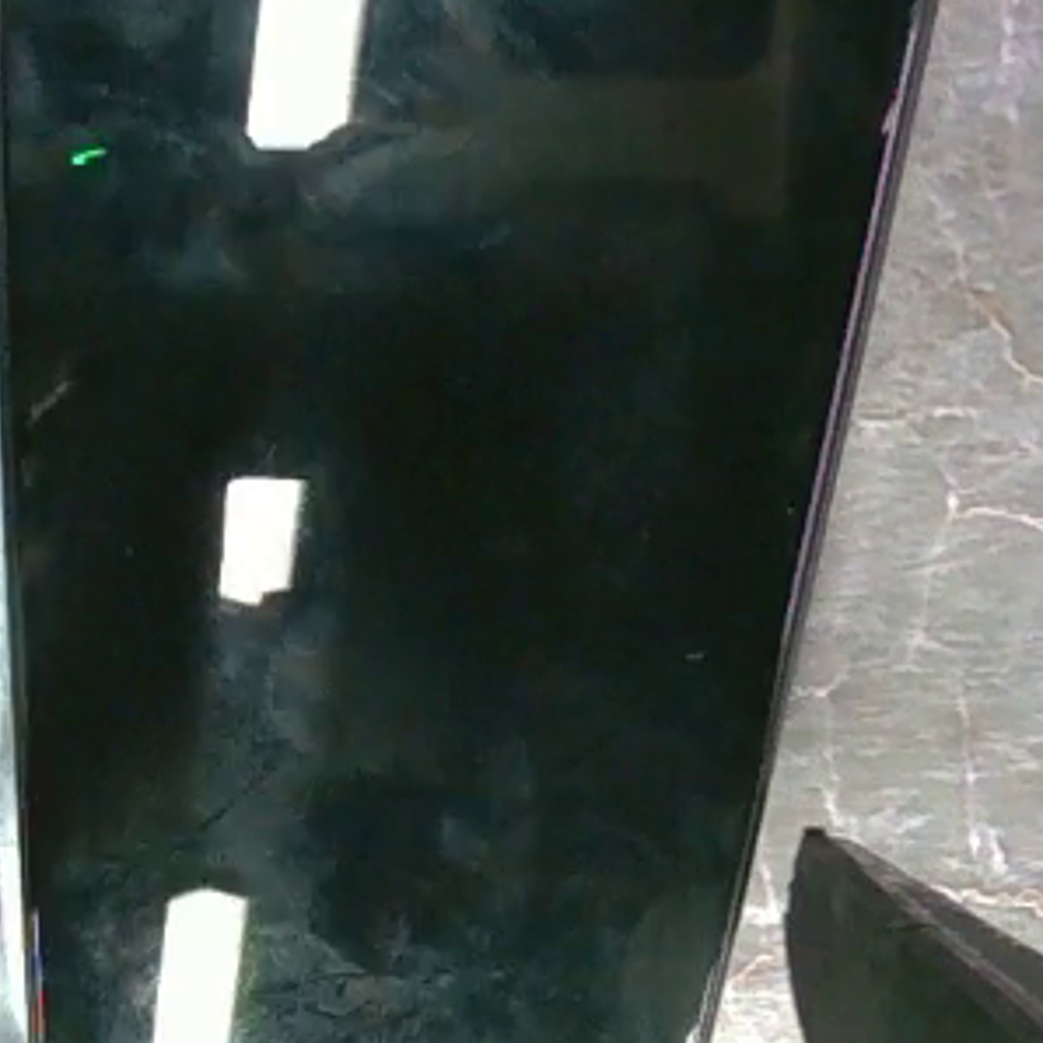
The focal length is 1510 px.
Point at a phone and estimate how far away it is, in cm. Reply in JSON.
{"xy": [453, 120], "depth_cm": 12.2}
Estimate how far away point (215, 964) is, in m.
0.158
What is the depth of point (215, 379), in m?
0.130
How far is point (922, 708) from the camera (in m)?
0.163
